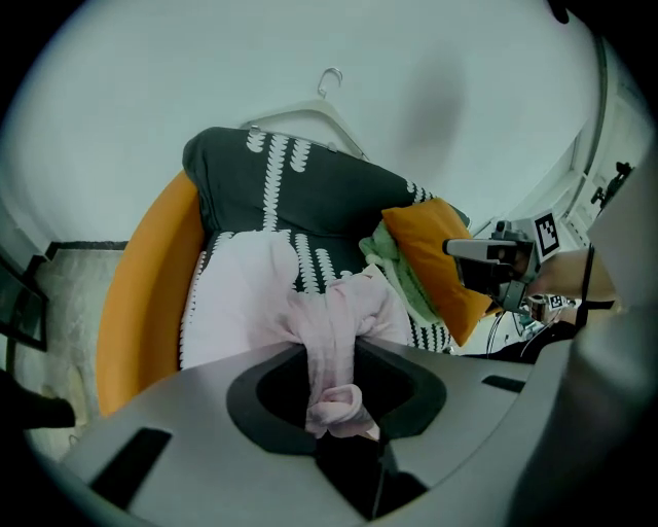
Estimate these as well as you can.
The depth of the cloth located at (329, 329) is 96 mm.
In this image, the depth of the surface at (258, 196) is roughly 423 mm.
The photo places the surface at (282, 164) at a depth of 387 mm.
The surface at (415, 222) appears at a camera distance of 483 mm.
Measured point to point, the cloth located at (329, 329) and the surface at (415, 222) are 521 mm apart.
